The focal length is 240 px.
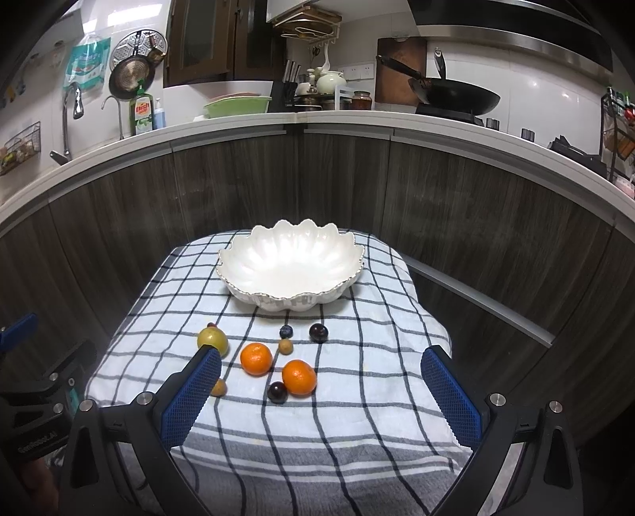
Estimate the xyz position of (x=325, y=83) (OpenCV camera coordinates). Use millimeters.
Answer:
(25, -963, 965)

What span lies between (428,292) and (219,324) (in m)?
0.55

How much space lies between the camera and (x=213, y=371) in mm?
97

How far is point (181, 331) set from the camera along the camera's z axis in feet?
1.20

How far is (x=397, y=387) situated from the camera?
0.28m

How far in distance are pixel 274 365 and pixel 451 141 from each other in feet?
1.86

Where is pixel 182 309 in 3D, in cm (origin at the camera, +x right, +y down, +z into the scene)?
(-26.3, 6.7, 41.1)

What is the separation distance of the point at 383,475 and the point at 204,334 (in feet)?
0.97

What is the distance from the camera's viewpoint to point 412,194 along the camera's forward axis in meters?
0.57

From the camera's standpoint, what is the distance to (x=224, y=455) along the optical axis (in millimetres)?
208

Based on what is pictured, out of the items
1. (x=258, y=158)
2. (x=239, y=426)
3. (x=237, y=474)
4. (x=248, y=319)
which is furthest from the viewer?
(x=258, y=158)

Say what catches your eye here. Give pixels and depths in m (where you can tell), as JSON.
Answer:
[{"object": "yellow-green apple", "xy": [212, 340]}, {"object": "checked cloth", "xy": [357, 400], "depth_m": 0.276}, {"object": "white scalloped bowl", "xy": [292, 264], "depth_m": 0.532}, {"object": "blueberry", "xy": [285, 330], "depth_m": 0.367}]

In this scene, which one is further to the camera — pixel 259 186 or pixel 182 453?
pixel 259 186

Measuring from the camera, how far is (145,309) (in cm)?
39.8

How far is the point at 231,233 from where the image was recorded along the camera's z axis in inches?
26.56

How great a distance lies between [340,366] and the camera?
32.4cm

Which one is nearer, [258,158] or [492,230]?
[492,230]

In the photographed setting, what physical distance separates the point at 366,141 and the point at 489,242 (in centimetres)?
41.6
